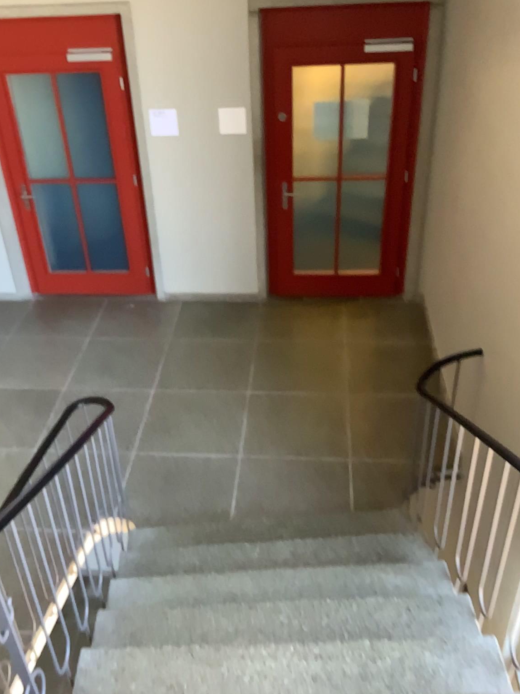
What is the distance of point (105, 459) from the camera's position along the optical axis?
11.1ft

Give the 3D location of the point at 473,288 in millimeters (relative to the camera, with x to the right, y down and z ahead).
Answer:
(1239, -339, 4306)

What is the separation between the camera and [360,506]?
4424 millimetres

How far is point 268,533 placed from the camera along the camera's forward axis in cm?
414

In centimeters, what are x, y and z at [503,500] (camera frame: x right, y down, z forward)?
(111, 70, 342)

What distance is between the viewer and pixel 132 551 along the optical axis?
13.1 ft

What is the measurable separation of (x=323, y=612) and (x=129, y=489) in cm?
184

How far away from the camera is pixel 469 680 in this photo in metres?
2.72

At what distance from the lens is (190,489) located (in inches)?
181

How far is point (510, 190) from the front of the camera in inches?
141

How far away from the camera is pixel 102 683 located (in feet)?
8.94

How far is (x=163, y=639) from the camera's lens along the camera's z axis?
2.96 metres

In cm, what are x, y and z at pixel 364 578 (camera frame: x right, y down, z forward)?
(49, 110, 354)

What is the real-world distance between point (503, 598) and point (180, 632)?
1.57 m

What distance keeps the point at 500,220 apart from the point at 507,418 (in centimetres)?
99
